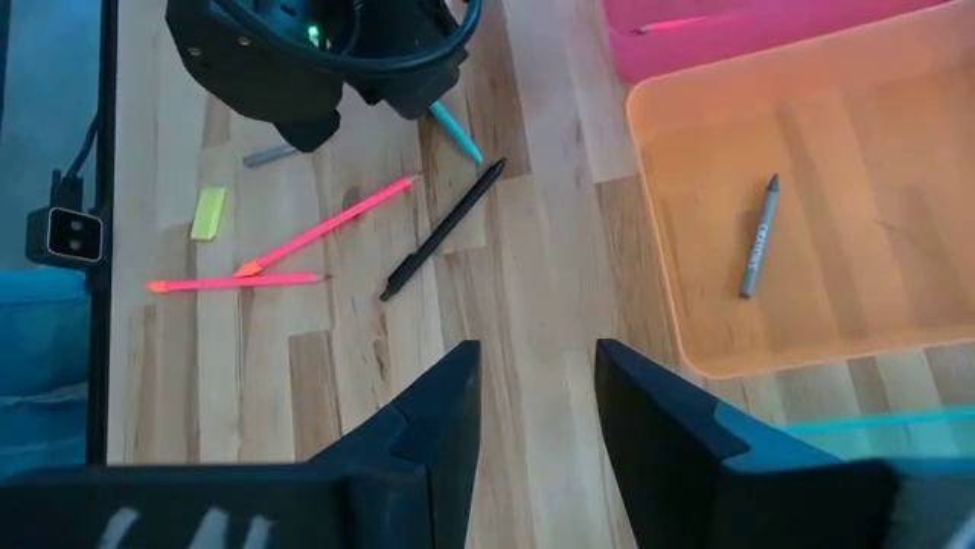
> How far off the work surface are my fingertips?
10 inches
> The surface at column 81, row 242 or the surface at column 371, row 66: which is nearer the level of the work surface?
The surface at column 81, row 242
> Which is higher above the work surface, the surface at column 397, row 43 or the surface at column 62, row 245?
The surface at column 397, row 43
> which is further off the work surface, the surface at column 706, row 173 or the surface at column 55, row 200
The surface at column 55, row 200
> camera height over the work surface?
14 inches
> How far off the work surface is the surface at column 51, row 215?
2 inches
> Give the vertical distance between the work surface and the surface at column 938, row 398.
0 inches
